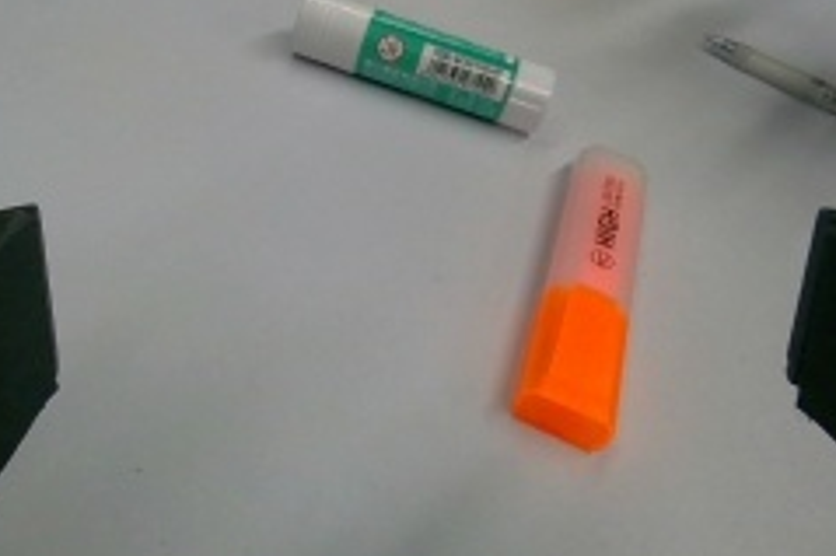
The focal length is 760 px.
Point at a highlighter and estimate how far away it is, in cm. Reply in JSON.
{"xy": [568, 400], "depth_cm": 18.2}
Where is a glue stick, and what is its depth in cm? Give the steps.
Pixel: (362, 40)
Endpoints: (299, 21), (548, 104)
Apparent size = √((548 − 299)² + (104 − 21)²) = 262 px
Physical size ≈ 9.7 cm
Depth = focal length × physical size ÷ apparent size = 760 × 9.7 ÷ 262 = 28.1 cm
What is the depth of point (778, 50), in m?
0.41
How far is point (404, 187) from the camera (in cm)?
25.1
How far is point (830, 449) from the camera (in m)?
0.21
